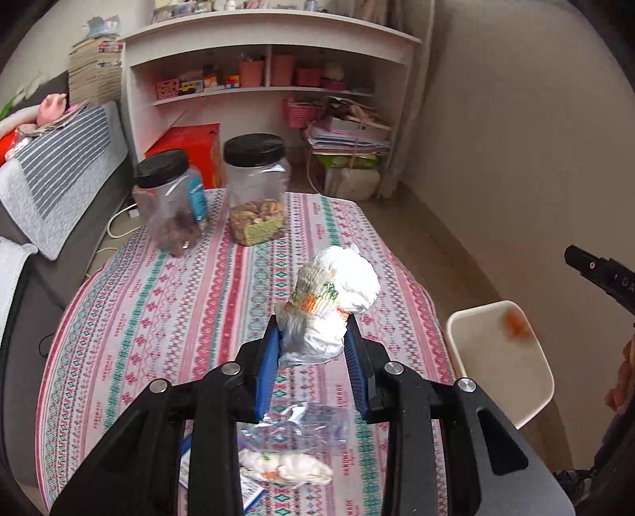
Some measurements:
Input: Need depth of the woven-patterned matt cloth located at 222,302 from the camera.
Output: 323 mm
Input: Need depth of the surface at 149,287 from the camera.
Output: 324 mm
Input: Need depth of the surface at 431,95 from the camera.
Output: 722 mm
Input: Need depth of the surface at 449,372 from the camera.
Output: 268 mm
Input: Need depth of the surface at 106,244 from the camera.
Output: 700 mm
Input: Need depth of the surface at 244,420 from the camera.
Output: 61 mm
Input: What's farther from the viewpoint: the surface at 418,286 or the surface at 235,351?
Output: the surface at 418,286
